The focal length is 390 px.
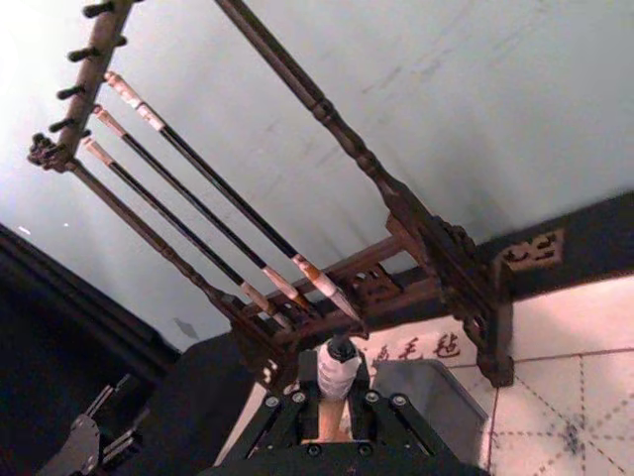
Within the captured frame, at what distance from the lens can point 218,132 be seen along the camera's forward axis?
429mm

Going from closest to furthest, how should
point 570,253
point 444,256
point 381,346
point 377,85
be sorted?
point 444,256
point 570,253
point 377,85
point 381,346

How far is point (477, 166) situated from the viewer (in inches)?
13.07

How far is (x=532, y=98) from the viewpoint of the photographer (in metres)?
0.281

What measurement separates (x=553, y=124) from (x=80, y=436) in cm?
53.2

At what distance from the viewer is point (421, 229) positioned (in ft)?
0.822

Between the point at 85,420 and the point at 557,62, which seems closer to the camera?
the point at 557,62

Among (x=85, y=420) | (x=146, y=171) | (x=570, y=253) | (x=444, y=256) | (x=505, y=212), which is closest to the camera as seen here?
(x=444, y=256)

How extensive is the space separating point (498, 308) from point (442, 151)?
141 millimetres

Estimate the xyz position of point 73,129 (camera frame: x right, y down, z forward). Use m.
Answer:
(-0.207, -0.094, 0.332)

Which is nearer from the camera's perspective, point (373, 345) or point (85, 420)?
point (373, 345)

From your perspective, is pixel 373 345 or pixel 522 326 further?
pixel 373 345

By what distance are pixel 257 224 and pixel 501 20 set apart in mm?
220

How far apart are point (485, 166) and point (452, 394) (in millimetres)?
195

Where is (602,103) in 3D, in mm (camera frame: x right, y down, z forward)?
(198, -92, 265)

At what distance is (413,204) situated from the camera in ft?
0.817

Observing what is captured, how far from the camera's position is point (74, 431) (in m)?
0.421

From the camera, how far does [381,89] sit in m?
0.322

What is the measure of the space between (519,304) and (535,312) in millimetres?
16

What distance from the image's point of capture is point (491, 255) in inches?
14.02

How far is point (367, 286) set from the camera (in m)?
0.314

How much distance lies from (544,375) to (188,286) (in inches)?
24.34

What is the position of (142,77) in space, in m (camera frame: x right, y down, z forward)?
(-0.187, -0.174, 0.420)
